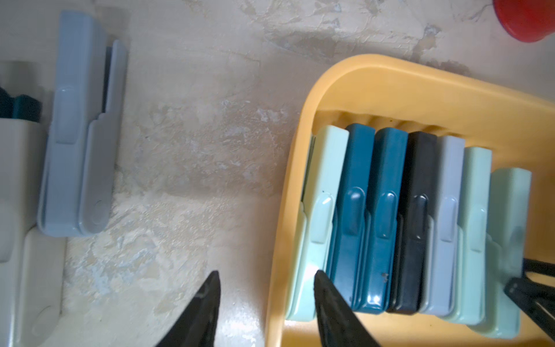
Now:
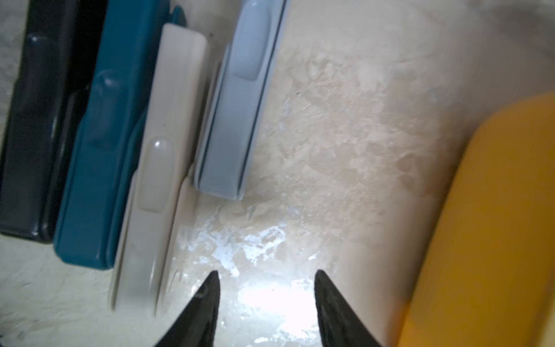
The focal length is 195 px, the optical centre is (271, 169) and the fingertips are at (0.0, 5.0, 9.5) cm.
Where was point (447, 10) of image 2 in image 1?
[259, 50]
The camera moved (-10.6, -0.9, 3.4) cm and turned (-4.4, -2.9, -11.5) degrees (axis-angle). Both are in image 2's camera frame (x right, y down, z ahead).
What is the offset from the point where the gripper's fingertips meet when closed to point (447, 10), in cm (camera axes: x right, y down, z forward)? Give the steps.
Match in image 1: (259, 50)
Lens distortion: small
With the camera's turn undone = (259, 50) rotated by (4.4, 2.9, 11.5) degrees = (295, 29)
Disparity in x = 295 - 447 = -152 px
Pixels from centre = 295 - 271 = 24 px
Depth = (focal length · move right - pixels from centre · move ahead) / disparity = (195 · (-10.6) - 24 · 3.4) / (-152) = (-2067 - 81.6) / (-152) = -2148.6 / (-152) = 14.1 cm
Right of the camera ≈ 12.8 cm
Down from the camera ≈ -10.9 cm
From the fingertips = (right, down, depth) - fingertips = (12.8, -10.9, 14.1) - (0.0, 5.0, 9.5) = (12.8, -15.9, 4.6) cm
Between the fingers? no
